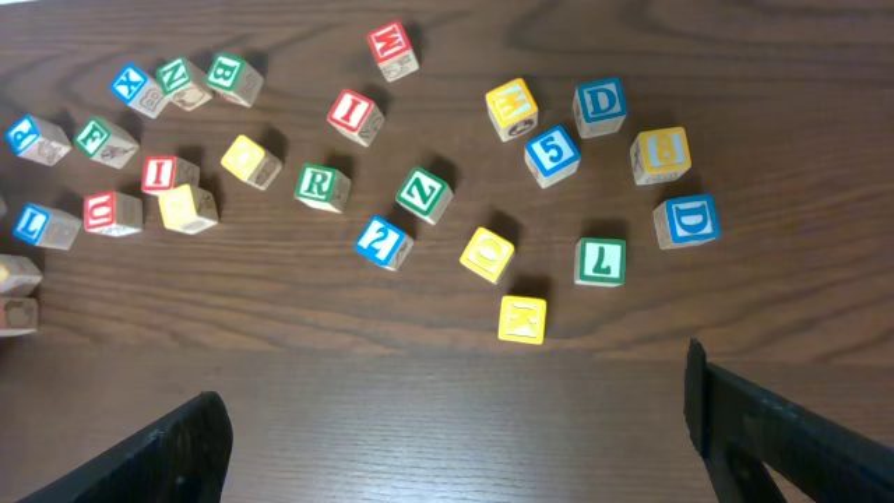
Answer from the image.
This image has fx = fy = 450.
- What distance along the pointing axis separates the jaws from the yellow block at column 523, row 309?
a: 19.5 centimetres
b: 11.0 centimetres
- a
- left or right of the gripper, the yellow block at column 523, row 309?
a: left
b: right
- b
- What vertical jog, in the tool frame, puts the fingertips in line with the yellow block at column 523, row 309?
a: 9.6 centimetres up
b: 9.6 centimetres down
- b
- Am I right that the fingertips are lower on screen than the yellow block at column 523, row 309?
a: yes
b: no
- a
